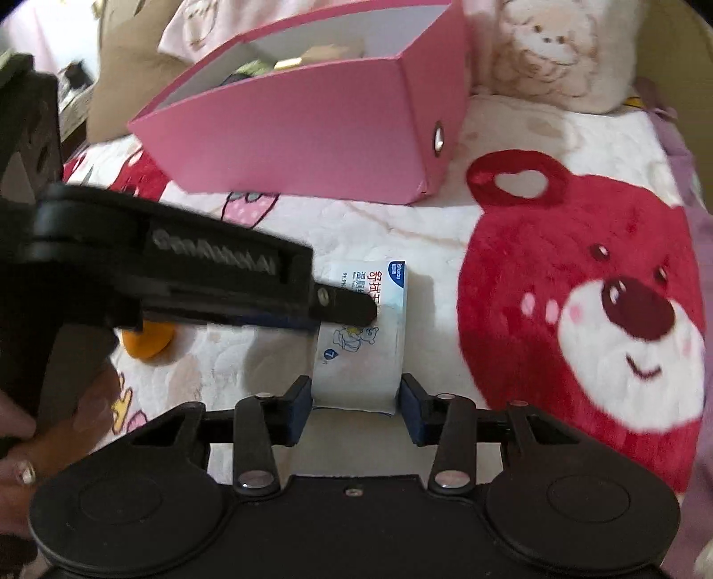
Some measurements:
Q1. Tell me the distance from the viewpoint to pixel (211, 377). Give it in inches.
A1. about 7.6 inches

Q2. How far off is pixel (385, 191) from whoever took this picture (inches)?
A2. about 8.4 inches

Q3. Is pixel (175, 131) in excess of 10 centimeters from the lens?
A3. yes

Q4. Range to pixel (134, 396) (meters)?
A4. about 0.201 meters

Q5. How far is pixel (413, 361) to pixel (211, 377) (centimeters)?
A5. about 12.4 centimeters

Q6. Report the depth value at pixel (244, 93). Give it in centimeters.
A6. about 16.9 centimeters

